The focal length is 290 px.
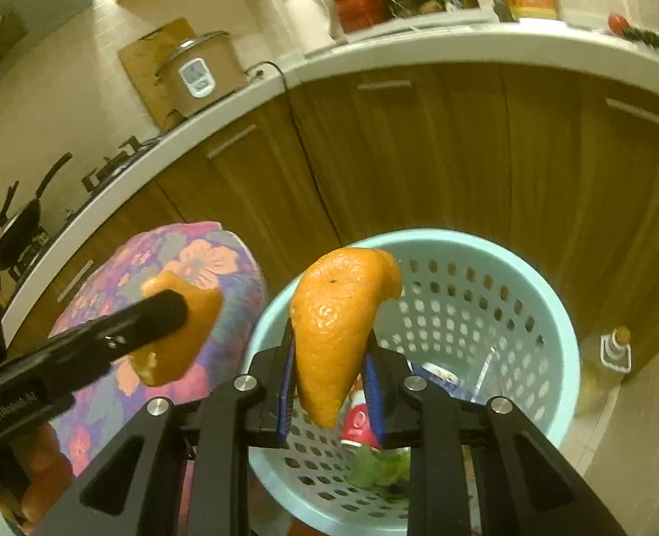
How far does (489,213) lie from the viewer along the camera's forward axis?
543 mm

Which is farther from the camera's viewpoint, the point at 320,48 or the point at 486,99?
the point at 320,48

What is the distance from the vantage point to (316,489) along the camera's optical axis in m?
0.170

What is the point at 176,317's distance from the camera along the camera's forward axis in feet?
0.371

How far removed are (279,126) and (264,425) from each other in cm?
72.9

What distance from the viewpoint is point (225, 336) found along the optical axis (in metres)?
0.219

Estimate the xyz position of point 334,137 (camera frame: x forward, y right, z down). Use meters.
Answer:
(0.738, 0.014, -0.359)

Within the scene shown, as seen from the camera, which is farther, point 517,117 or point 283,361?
point 517,117

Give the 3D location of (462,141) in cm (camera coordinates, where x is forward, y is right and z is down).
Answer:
(47.1, 25.4, -23.8)

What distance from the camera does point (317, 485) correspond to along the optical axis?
17.9cm

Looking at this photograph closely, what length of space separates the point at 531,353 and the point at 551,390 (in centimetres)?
5.7

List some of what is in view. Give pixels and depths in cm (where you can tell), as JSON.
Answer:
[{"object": "red can", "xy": [358, 421], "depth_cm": 29.8}, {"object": "larger orange peel", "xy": [337, 325], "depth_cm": 9.6}, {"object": "bottle", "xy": [611, 358]}, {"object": "basket", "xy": [494, 274], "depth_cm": 23.1}]

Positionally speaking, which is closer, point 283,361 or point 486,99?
point 283,361

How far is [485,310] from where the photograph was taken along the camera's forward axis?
26.6 cm

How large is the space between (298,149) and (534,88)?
23.31 inches

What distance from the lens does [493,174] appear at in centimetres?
46.8

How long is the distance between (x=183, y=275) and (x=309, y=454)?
0.218 m

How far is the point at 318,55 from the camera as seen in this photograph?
0.711 metres
